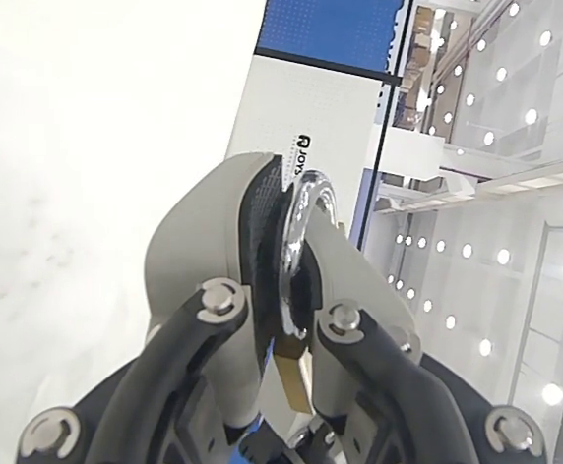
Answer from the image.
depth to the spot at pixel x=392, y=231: 11.57 m
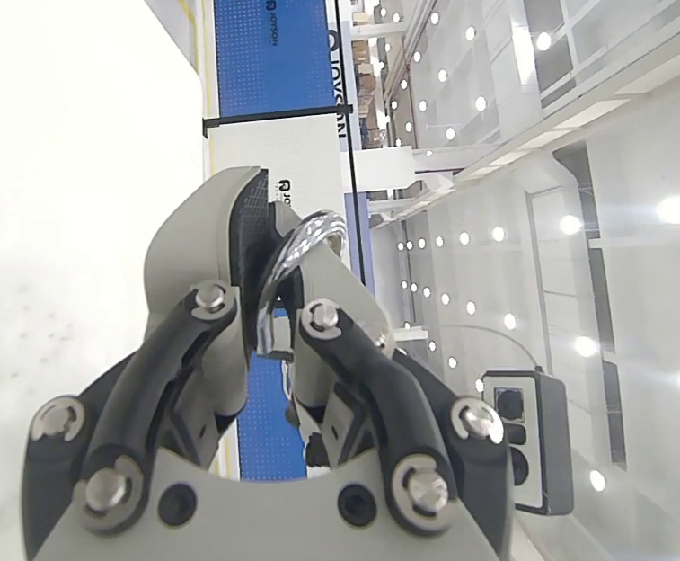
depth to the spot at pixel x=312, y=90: 3.12 m
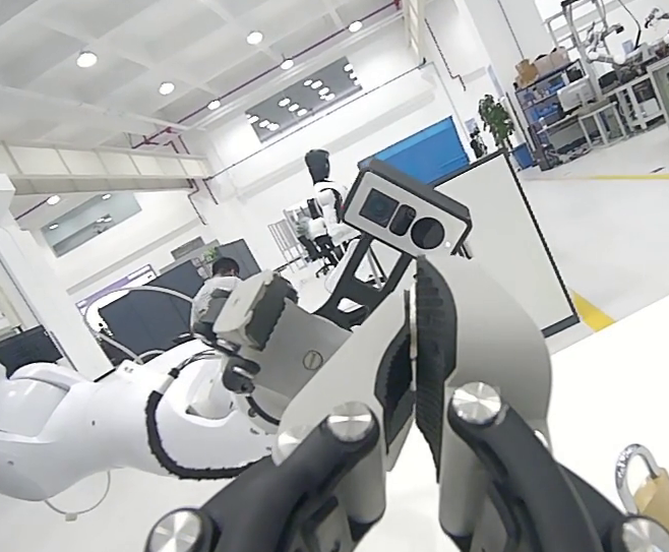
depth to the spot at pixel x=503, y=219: 2.18 m
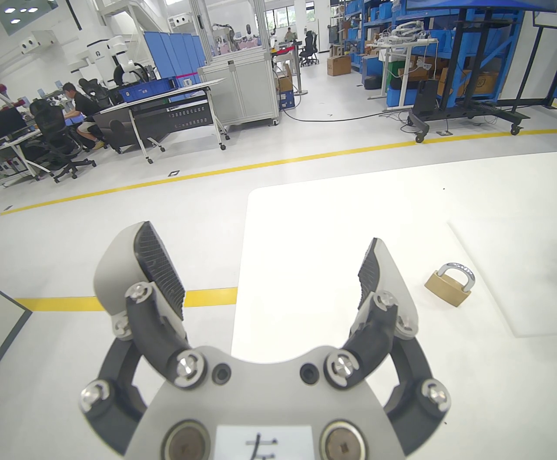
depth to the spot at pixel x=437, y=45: 2.14 m
